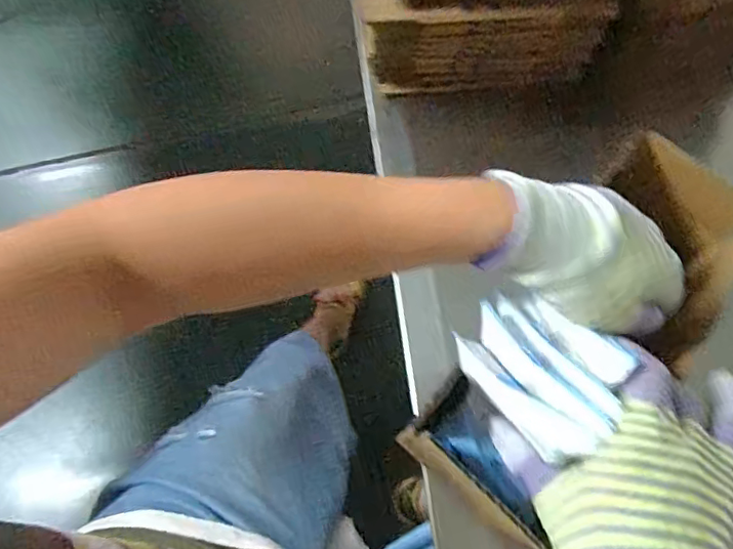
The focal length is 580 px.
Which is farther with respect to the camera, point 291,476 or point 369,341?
point 369,341

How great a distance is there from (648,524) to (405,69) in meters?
0.46

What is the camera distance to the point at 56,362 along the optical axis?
0.28m

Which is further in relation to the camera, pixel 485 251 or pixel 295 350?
pixel 295 350

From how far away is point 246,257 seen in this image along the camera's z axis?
277mm

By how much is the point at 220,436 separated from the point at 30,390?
14.73 inches

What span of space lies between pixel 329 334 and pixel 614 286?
3.103 feet

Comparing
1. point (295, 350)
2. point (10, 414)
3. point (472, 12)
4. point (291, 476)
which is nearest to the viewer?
point (10, 414)

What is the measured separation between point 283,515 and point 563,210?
0.45 metres

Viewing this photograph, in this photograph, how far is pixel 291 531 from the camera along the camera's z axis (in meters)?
0.57

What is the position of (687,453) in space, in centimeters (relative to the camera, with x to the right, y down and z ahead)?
(14.7, 8.2, 25.6)

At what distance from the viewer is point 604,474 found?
25.6cm

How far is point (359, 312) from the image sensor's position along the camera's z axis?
3.910 ft

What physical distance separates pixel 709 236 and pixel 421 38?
29.5 cm

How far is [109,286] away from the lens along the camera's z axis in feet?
0.89

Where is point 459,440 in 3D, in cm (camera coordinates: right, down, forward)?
(5.6, 10.0, 34.2)

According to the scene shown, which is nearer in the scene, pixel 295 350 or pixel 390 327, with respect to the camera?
pixel 295 350

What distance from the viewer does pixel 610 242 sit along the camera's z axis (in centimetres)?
27.2

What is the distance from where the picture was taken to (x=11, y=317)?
0.862 ft

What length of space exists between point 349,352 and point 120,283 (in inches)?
36.44

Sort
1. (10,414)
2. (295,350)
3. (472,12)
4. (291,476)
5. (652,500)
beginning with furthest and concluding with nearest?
(295,350), (291,476), (472,12), (10,414), (652,500)

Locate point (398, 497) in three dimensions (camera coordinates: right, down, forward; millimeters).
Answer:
(48, 332, 857)

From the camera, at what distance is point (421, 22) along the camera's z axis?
19.39 inches
